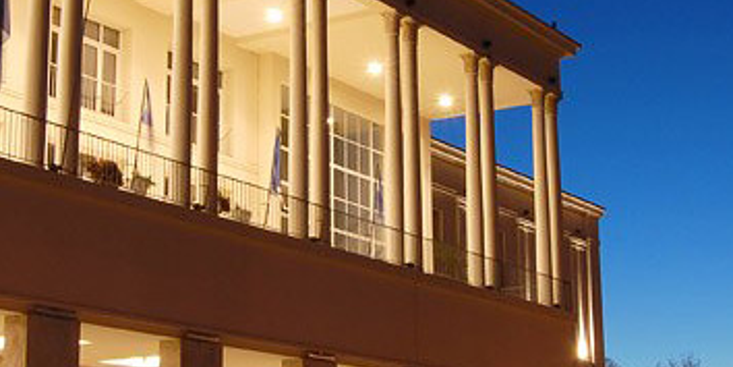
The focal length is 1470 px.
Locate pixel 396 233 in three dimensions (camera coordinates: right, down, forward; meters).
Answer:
(0.68, 1.13, 33.53)

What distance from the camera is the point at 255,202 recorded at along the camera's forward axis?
3497 centimetres

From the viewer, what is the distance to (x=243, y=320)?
28.3 m

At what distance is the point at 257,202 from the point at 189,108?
6976mm

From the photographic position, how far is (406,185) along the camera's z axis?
34.5 m

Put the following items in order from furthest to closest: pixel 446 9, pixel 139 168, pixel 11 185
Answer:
1. pixel 446 9
2. pixel 139 168
3. pixel 11 185

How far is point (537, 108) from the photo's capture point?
41.1 meters

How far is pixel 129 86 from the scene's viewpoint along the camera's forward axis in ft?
107

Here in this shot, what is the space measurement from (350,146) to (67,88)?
50.7 ft

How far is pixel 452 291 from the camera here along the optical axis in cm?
3546

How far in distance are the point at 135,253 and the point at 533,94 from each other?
706 inches

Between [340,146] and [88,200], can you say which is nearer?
[88,200]

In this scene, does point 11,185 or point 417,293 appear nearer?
point 11,185

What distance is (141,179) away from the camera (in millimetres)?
27218

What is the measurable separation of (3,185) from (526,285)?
26.6 metres

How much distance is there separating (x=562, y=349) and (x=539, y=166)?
16.3 feet

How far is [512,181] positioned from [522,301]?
9.93m

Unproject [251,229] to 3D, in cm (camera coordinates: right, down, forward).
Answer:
(-226, 89, 2877)

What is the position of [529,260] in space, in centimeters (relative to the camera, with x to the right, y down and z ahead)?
(526, 249, 4795)

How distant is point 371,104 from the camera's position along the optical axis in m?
41.3

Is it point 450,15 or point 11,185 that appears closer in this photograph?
point 11,185

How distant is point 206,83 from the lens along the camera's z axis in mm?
28722

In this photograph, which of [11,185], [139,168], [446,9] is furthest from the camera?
[446,9]
